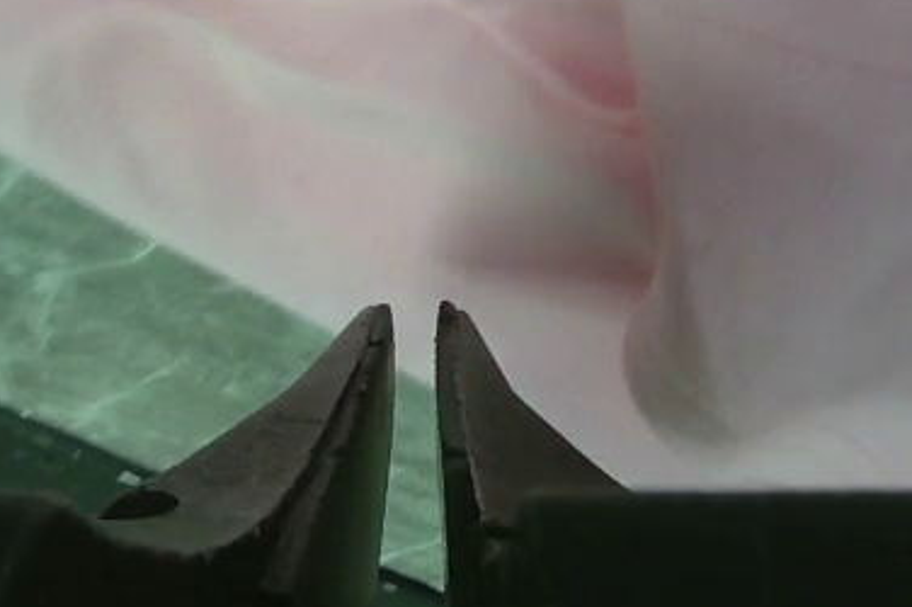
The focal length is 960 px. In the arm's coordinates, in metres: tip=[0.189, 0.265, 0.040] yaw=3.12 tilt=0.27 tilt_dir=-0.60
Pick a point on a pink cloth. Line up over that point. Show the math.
Pink cloth: pixel (704, 8)
Going straight down, the gripper lands at: (450, 221)
Offset right in the image ~ 0.036 m
Offset up in the image ~ 0.048 m
Image right, in the arm's axes = (cos(yaw), sin(yaw)) = (cos(3.12), sin(3.12)) = (-1.000, 0.022)
Image up, in the arm's axes = (-sin(yaw), cos(yaw)) = (-0.022, -1.000)
Move = offset right * image right + offset up * image up = 0.036 * (-1.000, 0.022) + 0.048 * (-0.022, -1.000) = (-0.037, -0.047) m
Target = tip + move = (0.189, 0.265) + (-0.037, -0.047) = (0.152, 0.218) m
Distance to move = sqrt((-0.037)**2 + (-0.047)**2) = 0.060 m
Lined up before the move (within 0.02 m)? 0.060 >= 0.02, so no
